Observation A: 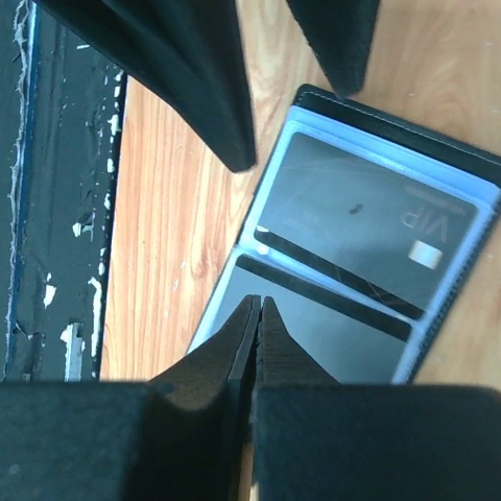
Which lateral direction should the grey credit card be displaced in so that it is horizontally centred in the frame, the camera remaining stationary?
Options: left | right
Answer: left
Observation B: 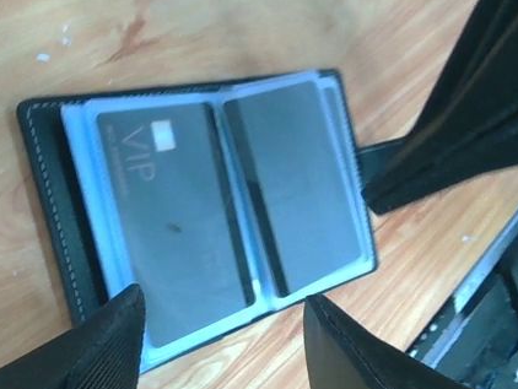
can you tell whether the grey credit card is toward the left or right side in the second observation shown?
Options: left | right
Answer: left
